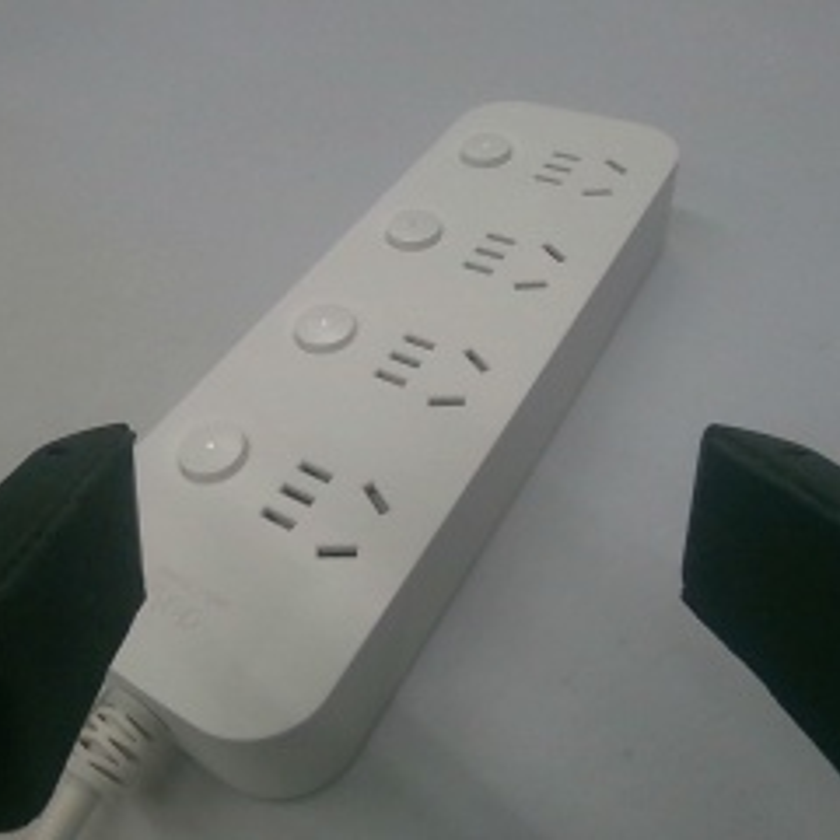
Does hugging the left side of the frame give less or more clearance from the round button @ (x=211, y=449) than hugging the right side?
Less.

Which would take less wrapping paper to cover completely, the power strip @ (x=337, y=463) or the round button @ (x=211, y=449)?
The round button.

